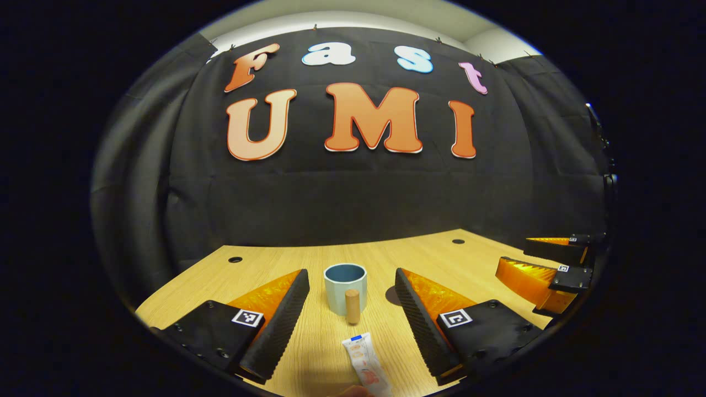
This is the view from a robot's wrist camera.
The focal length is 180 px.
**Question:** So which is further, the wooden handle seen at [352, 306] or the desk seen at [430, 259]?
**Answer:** The desk.

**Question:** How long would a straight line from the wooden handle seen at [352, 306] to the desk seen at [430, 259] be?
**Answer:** 32.6 centimetres.

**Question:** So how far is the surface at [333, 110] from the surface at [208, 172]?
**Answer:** 61.9 centimetres.

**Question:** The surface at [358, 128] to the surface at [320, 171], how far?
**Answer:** 23.1 centimetres.

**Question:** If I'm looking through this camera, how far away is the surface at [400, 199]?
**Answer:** 68.2 centimetres.

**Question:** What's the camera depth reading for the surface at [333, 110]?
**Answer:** 58.6 centimetres.

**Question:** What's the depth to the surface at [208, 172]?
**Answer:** 57.9 centimetres.

